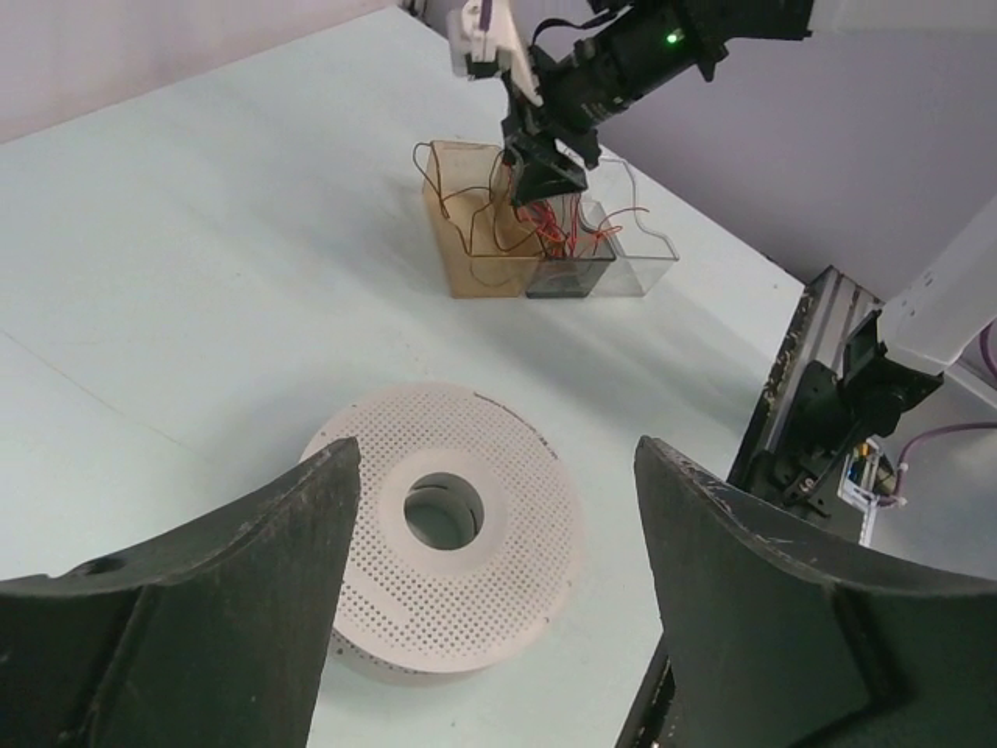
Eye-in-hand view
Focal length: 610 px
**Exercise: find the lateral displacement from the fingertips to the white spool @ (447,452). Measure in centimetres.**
left 3.7

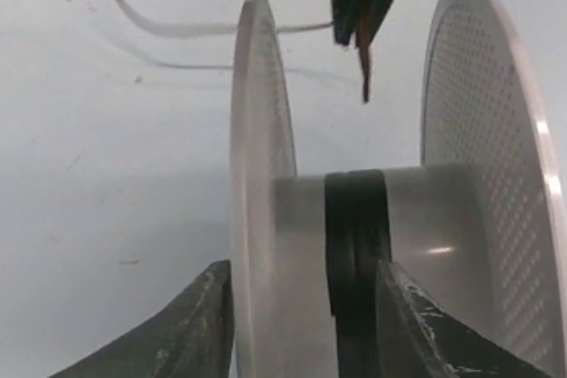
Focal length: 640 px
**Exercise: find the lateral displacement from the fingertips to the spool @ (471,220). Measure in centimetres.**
right 4.9

